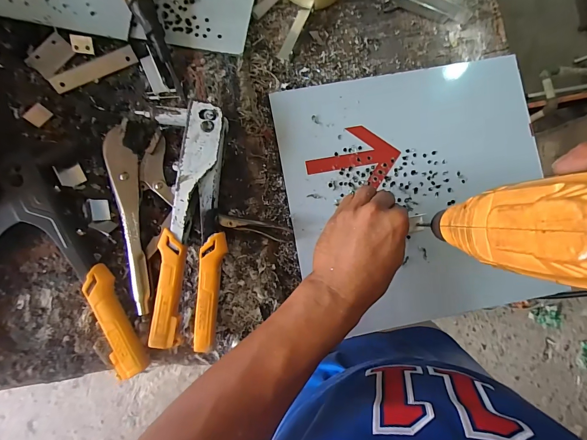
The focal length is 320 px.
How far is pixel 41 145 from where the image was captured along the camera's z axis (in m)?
0.337

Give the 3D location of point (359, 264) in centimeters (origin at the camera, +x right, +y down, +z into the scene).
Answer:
(5.4, 3.7, 26.3)

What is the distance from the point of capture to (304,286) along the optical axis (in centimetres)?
27.5

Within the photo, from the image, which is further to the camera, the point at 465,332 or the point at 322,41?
the point at 465,332

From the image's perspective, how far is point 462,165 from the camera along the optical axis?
36.8cm

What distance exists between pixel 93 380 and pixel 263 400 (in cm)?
130.2

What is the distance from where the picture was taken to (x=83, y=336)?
1.080 ft

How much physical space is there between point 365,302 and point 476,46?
34.8 centimetres

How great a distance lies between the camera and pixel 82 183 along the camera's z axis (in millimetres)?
341

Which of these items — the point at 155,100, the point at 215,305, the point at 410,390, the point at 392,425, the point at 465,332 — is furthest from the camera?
the point at 465,332

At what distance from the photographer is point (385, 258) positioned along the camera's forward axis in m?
0.265

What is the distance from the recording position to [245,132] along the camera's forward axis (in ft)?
1.142

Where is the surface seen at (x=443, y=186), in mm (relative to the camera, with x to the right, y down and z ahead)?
(172, -38, 365)

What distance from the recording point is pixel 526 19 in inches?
56.31

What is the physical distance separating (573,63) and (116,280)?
2.026m

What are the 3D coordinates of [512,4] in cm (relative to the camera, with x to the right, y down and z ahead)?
(97.9, -96.7, 141.9)

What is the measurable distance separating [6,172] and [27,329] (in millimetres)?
161

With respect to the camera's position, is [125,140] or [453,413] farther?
[125,140]

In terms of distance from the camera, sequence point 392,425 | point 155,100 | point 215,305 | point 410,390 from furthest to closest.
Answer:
point 155,100 > point 215,305 > point 410,390 > point 392,425

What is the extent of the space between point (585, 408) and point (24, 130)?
192.1cm

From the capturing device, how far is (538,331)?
127.0 centimetres

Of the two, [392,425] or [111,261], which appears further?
[111,261]

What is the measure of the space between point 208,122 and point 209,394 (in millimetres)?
242
